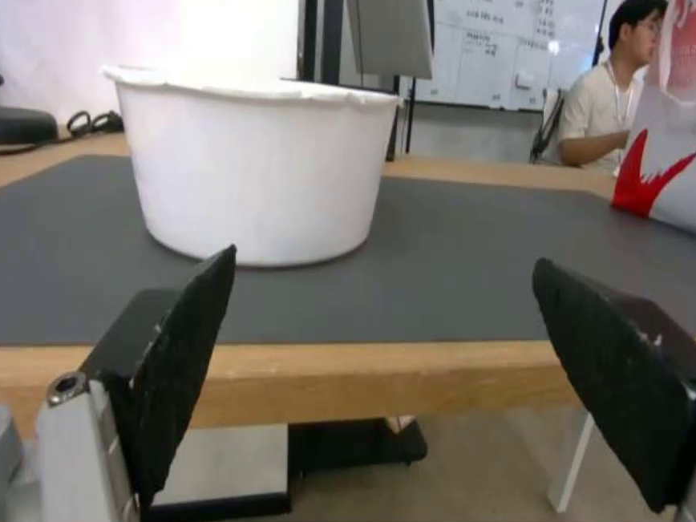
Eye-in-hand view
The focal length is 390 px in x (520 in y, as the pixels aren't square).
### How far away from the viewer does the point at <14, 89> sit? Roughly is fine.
29 inches

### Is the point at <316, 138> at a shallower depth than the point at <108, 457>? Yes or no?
no

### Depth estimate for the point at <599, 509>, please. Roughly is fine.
46 inches

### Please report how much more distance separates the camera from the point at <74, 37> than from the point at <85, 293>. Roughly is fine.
19 inches

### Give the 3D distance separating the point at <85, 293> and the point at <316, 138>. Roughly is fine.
6 inches

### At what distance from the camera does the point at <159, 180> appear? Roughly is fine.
11 inches

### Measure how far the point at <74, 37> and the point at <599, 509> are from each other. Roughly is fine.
64 inches

